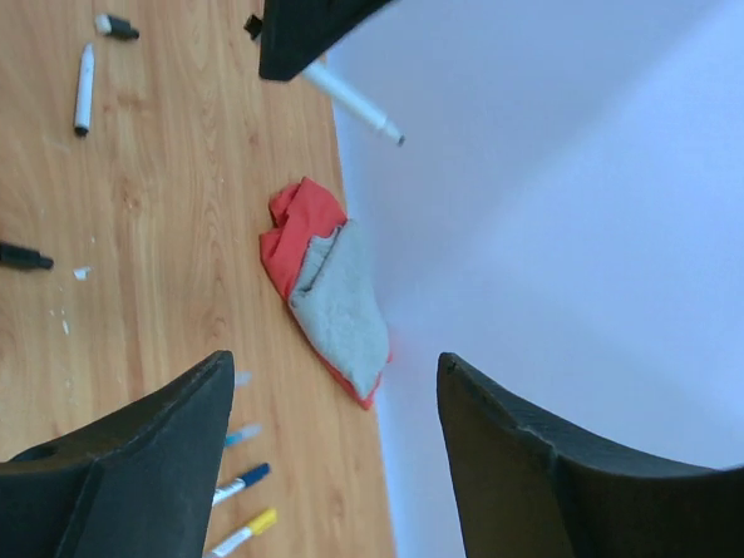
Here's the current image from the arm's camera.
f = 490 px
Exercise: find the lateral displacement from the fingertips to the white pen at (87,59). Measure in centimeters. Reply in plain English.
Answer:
Roughly 19.0 cm left for the white pen at (87,59).
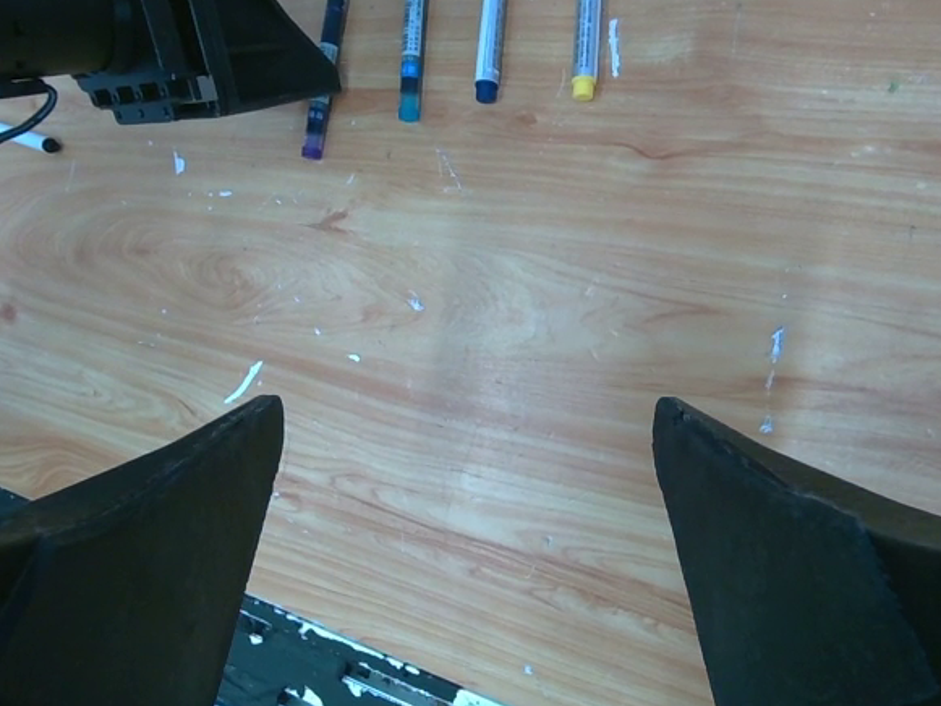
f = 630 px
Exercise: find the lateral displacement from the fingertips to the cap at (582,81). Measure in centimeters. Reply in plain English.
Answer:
Roughly 5.4 cm right for the cap at (582,81).
